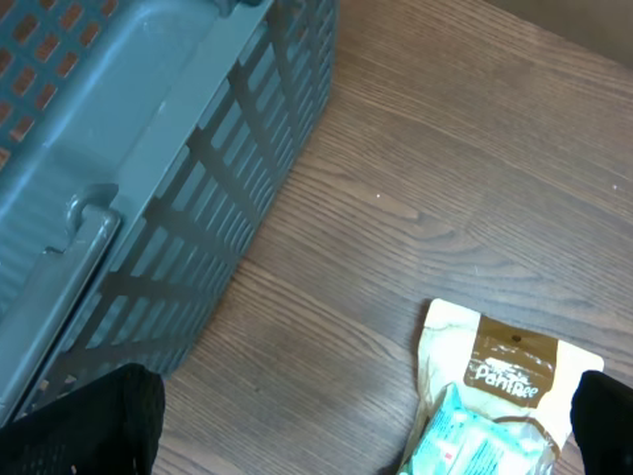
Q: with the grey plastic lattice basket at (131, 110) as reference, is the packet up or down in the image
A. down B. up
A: A. down
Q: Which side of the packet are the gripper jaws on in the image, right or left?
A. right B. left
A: B. left
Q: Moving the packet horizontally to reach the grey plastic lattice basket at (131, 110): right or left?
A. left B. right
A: A. left
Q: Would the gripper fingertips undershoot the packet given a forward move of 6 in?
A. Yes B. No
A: A. Yes
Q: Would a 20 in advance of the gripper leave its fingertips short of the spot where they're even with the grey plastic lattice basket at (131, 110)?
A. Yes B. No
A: B. No
